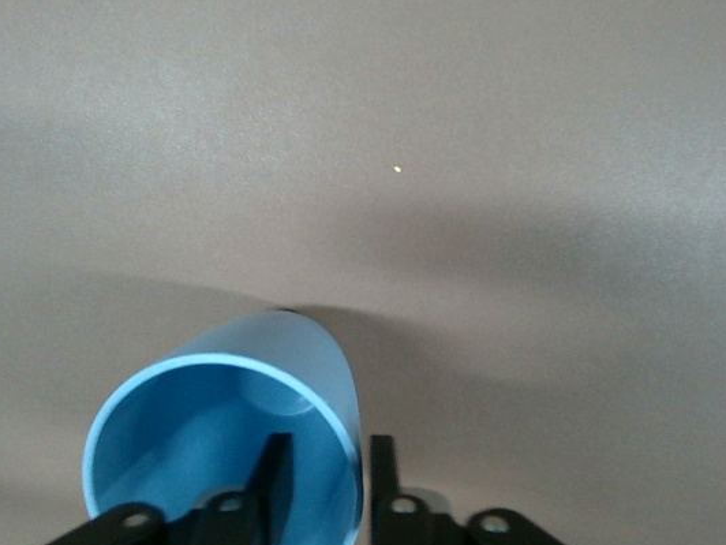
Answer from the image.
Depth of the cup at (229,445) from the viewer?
The camera is 21.6 cm from the cup at (229,445).

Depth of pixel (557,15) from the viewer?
The camera is 21.7 cm from pixel (557,15).

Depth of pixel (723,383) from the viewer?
The camera is 24.2 cm from pixel (723,383).

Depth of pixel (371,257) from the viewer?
The camera is 23.5 cm from pixel (371,257).

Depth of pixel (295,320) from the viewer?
The camera is 22.5 cm from pixel (295,320).

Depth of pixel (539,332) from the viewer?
The camera is 23.9 cm from pixel (539,332).

